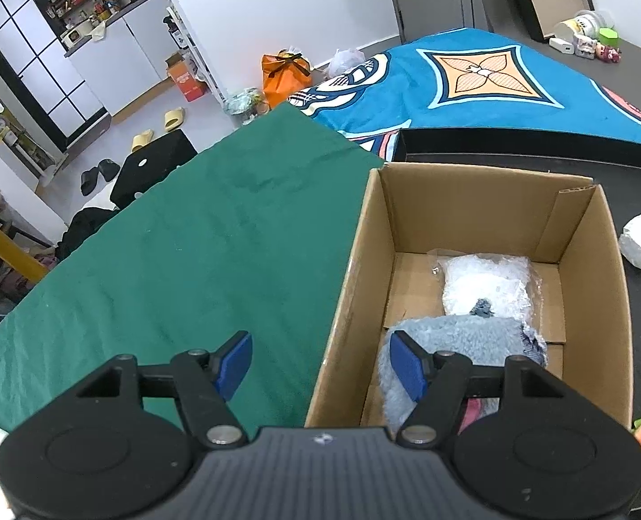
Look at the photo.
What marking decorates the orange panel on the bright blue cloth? It has a four-petalled, flower-like design inside a white-edged, star-like shape.
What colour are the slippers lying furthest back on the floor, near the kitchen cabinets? Pale yellow
Could you estimate how far the green cloth at (x=184, y=245) is from the camera, in centimetres? 37.5 centimeters
Is the cardboard box at (x=483, y=210) more than 9 centimeters from where the picture was taken? Yes
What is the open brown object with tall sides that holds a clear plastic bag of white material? It is a cardboard box.
